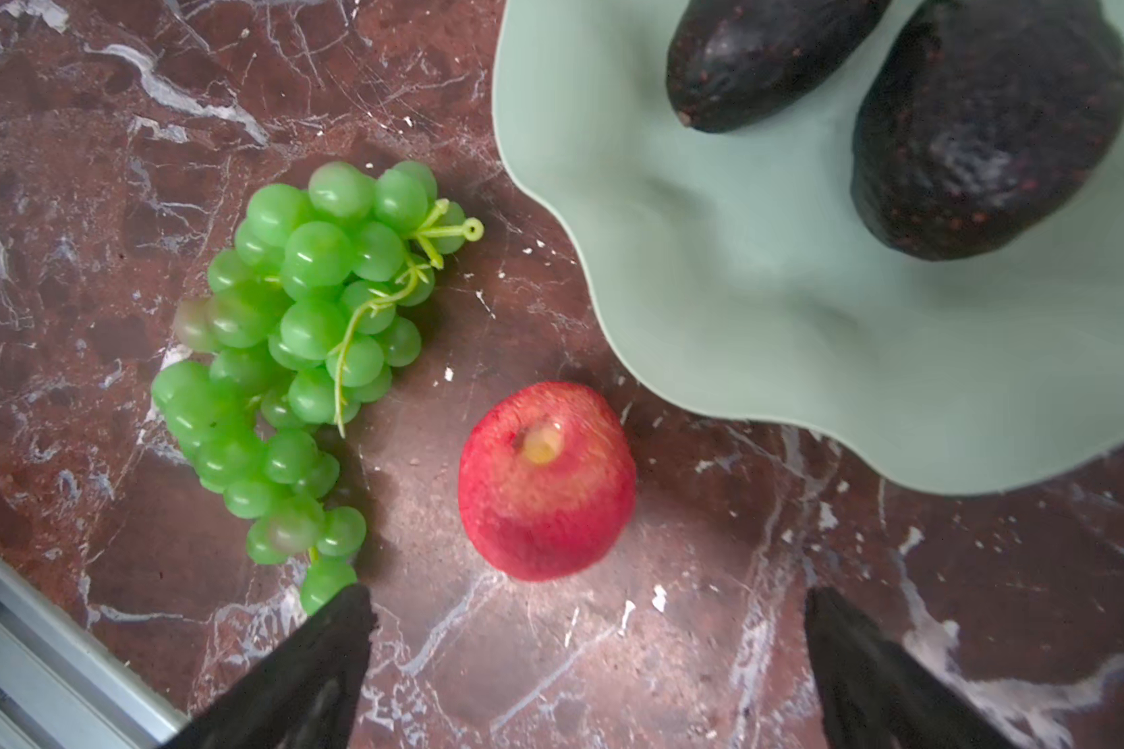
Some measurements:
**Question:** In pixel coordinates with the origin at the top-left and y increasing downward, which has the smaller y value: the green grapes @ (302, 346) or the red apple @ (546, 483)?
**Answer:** the green grapes

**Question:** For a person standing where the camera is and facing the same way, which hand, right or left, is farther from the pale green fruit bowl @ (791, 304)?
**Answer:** left

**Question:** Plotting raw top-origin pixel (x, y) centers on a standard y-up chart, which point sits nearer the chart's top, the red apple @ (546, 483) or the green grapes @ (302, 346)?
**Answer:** the red apple

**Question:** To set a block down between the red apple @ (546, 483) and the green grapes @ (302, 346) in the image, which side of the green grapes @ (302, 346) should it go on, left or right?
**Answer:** right

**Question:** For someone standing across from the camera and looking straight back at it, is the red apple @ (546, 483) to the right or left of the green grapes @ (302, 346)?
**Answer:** left

